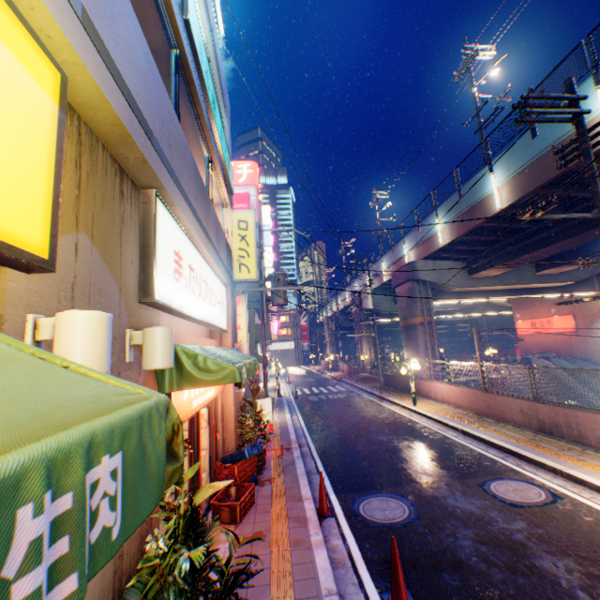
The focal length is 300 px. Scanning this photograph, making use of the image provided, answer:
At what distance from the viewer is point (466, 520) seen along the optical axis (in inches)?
235

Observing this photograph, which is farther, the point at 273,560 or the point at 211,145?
the point at 211,145

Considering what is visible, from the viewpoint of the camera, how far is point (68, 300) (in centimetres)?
219

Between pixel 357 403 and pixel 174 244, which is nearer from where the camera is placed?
pixel 174 244

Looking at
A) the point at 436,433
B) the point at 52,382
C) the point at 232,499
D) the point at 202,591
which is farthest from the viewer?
the point at 436,433

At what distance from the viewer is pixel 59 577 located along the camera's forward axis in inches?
23.7

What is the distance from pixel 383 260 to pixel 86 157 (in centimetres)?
2867

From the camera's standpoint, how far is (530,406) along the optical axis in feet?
34.7

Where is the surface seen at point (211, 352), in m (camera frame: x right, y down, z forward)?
(-1.44, 0.84, 4.87)

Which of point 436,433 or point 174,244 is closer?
point 174,244

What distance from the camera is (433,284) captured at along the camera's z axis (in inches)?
884

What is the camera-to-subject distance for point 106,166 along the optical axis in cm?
281

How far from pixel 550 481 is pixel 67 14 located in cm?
1117

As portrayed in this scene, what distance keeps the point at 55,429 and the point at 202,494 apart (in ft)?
12.0

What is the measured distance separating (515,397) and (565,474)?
4.52m

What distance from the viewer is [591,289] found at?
2462cm

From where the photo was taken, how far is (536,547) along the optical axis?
509 centimetres

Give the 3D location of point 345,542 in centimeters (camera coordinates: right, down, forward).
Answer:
(84, 449, 556)

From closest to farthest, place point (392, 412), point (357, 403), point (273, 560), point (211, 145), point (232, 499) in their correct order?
point (273, 560)
point (232, 499)
point (211, 145)
point (392, 412)
point (357, 403)

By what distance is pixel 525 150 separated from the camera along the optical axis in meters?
12.9

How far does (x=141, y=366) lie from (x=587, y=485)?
31.6 feet

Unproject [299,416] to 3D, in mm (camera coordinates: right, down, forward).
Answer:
(-25, 6304, 16203)

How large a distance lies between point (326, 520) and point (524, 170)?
15306 millimetres
